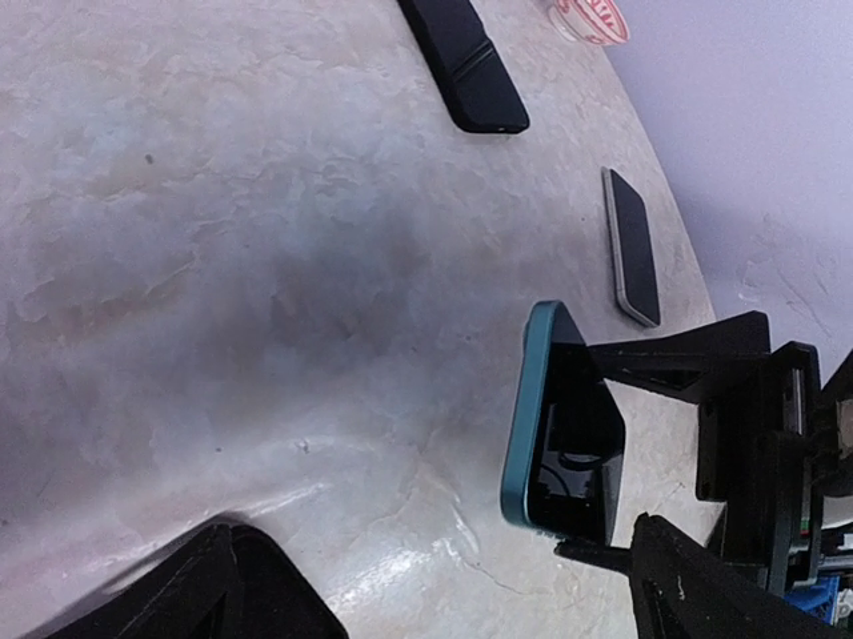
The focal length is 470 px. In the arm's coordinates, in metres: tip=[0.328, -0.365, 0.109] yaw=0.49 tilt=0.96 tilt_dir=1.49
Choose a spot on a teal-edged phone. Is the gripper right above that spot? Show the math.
Teal-edged phone: at (564, 422)
Spot straight below the gripper: (277, 511)
Gap right in the image ≈ 0.056 m
Gap up in the image ≈ 0.031 m
Image right, in the arm's axes = (cos(yaw), sin(yaw)) = (cos(0.49), sin(0.49)) = (0.882, 0.471)
Image up, in the arm's axes = (-sin(yaw), cos(yaw)) = (-0.471, 0.882)
Move = gap right · image right + gap up · image up = 0.056 · (0.882, 0.471) + 0.031 · (-0.471, 0.882) = (0.035, 0.054) m
Goal = tip + move = (0.328, -0.365) + (0.035, 0.054) = (0.363, -0.311) m
Length of the move = √(0.035² + 0.054²) = 0.064 m
Lined up (within 0.02 m)? 0.064 ≥ 0.02, so no
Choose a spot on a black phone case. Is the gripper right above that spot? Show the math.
Black phone case: at (469, 72)
Spot straight below the gripper: (277, 511)
Gap right in the image ≈ 0.104 m
Gap up in the image ≈ 0.276 m
Image right, in the arm's axes = (cos(yaw), sin(yaw)) = (cos(0.49), sin(0.49)) = (0.882, 0.471)
Image up, in the arm's axes = (-sin(yaw), cos(yaw)) = (-0.471, 0.882)
Move = gap right · image right + gap up · image up = 0.104 · (0.882, 0.471) + 0.276 · (-0.471, 0.882) = (-0.038, 0.292) m
Goal = tip + move = (0.328, -0.365) + (-0.038, 0.292) = (0.290, -0.073) m
Length of the move = √((-0.038)² + 0.292²) = 0.294 m
Lined up (within 0.02 m)? 0.294 ≥ 0.02, so no
